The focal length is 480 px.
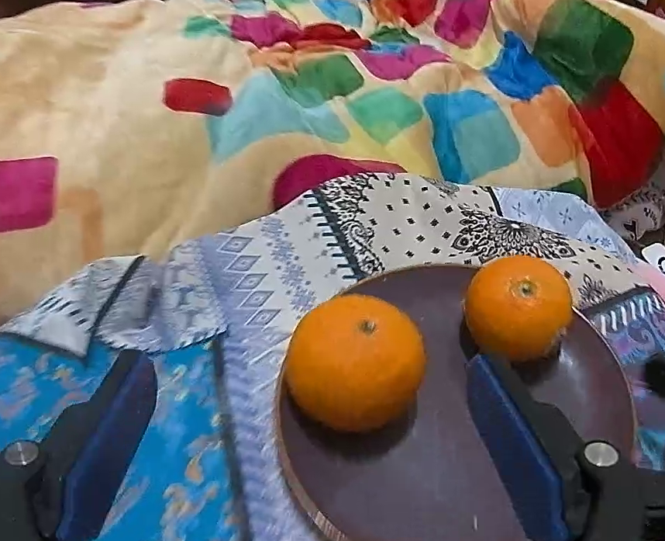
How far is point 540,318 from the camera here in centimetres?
23.4

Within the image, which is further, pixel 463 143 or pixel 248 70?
pixel 248 70

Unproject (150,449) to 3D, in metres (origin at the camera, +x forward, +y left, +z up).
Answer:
(0.226, 0.094, -0.095)

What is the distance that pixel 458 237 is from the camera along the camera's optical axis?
385 millimetres

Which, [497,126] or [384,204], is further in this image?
[497,126]

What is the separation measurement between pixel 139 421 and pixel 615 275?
12.98 inches

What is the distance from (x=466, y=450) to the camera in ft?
0.748

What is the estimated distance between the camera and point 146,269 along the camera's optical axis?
36.6 cm

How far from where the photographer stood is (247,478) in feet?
0.721

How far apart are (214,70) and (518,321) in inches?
20.70

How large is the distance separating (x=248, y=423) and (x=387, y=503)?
8.4cm

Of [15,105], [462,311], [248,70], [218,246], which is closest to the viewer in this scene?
[462,311]

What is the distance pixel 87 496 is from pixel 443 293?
24.9 centimetres

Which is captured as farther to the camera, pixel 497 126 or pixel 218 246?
pixel 497 126

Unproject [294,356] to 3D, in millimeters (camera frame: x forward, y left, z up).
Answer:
(215, 17, -39)

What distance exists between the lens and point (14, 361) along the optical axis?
289mm

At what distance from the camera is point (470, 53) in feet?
2.367

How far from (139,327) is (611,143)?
591 millimetres

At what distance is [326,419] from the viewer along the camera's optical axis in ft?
0.704

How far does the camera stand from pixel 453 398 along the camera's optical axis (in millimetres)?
249

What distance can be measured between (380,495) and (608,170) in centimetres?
51.6

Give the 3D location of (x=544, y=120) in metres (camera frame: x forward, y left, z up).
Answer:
(0.533, -0.267, 0.181)

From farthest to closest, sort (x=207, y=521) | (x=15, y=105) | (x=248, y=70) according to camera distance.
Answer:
(x=248, y=70) > (x=15, y=105) > (x=207, y=521)
